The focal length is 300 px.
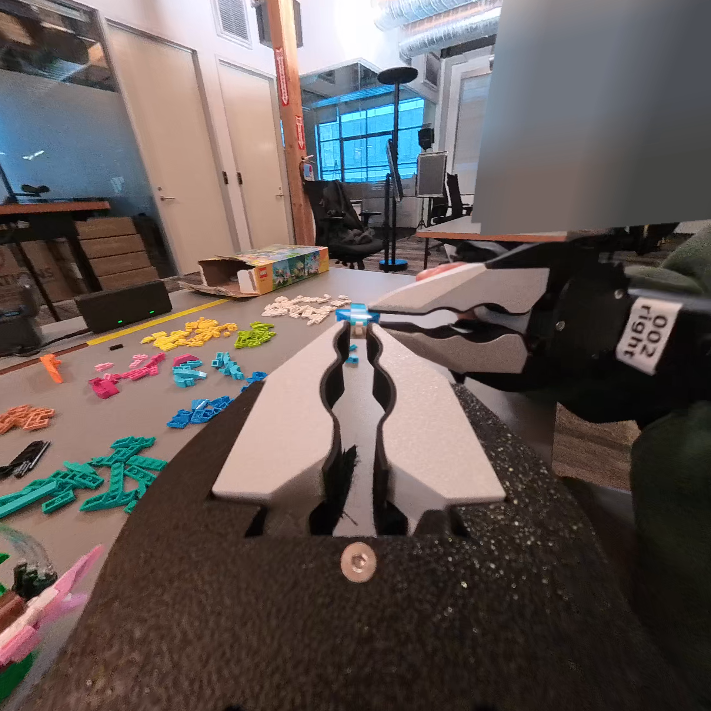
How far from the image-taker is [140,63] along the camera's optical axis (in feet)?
10.18

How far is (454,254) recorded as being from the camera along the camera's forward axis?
2635mm

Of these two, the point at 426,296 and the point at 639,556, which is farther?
the point at 639,556

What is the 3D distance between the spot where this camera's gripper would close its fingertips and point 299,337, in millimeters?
302

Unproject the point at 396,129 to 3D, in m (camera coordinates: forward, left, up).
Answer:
(3.241, -0.449, 2.461)

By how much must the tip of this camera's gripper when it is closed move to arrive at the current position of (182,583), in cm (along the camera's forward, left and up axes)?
(-10.5, 2.7, -5.1)

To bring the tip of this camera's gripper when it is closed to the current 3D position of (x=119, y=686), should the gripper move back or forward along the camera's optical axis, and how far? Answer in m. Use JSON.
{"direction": "back", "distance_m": 0.114}

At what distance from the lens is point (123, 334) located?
18.64 inches

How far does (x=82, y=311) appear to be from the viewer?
45.8cm

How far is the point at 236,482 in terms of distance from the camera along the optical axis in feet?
0.22

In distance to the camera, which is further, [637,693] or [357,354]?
[357,354]

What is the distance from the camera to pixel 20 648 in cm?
10.0

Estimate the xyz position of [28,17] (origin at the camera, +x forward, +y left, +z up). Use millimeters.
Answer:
(2464, 2700, 2791)

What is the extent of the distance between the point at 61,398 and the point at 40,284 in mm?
2402

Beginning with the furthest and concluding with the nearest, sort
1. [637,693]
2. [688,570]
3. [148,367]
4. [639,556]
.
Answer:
[148,367] → [639,556] → [688,570] → [637,693]

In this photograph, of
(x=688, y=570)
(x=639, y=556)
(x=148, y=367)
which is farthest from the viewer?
(x=148, y=367)

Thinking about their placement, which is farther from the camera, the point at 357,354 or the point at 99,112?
the point at 99,112

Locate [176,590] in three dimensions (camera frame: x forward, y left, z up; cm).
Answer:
(4.6, 2.8, -3.6)

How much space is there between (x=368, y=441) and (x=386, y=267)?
2.02 meters

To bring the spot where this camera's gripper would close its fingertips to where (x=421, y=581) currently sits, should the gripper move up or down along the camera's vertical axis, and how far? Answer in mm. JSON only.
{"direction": "down", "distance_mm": 51}

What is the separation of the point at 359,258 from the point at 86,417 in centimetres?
260.4

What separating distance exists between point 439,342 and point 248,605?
141mm

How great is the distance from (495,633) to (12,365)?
1.924ft

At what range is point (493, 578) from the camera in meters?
0.05

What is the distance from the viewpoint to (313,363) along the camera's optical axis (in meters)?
0.10

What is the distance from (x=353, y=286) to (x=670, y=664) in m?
0.63

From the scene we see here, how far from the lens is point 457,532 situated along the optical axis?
0.06 metres
